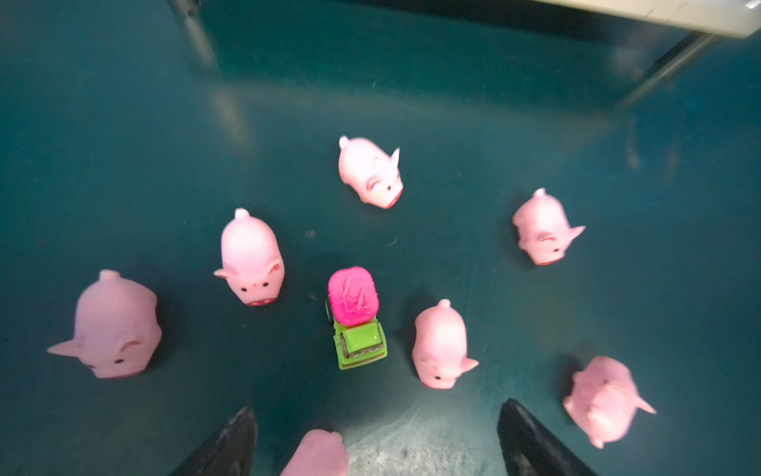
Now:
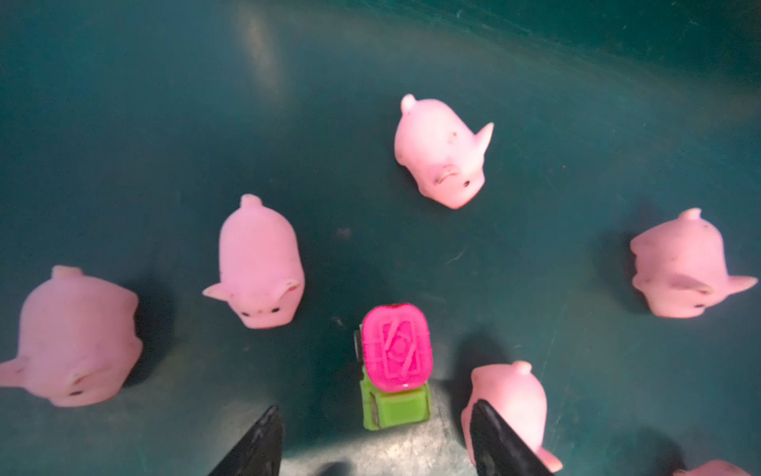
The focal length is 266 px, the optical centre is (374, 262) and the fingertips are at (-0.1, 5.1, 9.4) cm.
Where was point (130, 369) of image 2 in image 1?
[154, 348]
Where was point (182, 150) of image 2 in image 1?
[184, 188]
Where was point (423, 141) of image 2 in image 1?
[356, 164]
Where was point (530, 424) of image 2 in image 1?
[454, 339]
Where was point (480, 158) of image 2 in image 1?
[395, 170]
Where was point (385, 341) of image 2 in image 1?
[343, 290]
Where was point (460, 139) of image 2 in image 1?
[380, 160]
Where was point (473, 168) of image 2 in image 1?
[392, 177]
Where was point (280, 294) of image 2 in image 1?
[268, 270]
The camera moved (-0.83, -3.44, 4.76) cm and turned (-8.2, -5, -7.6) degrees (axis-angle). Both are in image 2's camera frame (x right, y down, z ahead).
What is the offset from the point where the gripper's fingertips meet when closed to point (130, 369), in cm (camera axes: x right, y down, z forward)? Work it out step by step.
Same point in image 1: (154, 348)
Lens distortion: small
Corrected for the turn = (154, 348) rotated by (8.2, 5, 7.6) degrees = (190, 278)
Shift in y = 278 - 369 = -91 px
Pixels from centre = 278 - 262 = 16 px
Depth = (focal length × move down - pixels from centre × move ahead) / shift = (266 × (-3.44) - 16 × 4.76) / (-91) = (-915.04 - 76.16) / (-91) = -991.2 / (-91) = 10.9 cm
Right of the camera ≈ -10.0 cm
Down from the camera ≈ 4.0 cm
From the fingertips = (right, down, depth) - fingertips = (-10.0, 4.0, 10.9) - (-0.1, 5.1, 9.4) = (-9.9, -1.1, 1.5) cm
If I closed now, would that point be between the fingertips? no
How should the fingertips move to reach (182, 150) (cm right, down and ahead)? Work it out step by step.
Same point in image 1: (184, 188)
Lens distortion: small
Corrected for the turn = (184, 188) rotated by (8.2, 5, 7.6) degrees = (221, 127)
Shift in x = 221 - 182 = 39 px
Pixels from centre = 221 - 374 = -153 px
Depth = (focal length × move right - pixels from centre × move ahead) / shift = (266 × (-0.83) - (-153) × 4.76) / 39 = (-220.78 - (-728.28)) / 39 = 507.5 / 39 = 13.0 cm
Right of the camera ≈ -9.4 cm
Down from the camera ≈ -5.1 cm
From the fingertips = (right, down, depth) - fingertips = (-9.4, -5.1, 13.0) - (-0.1, 5.1, 9.4) = (-9.3, -10.2, 3.6) cm
If I closed now, would that point be between the fingertips? no
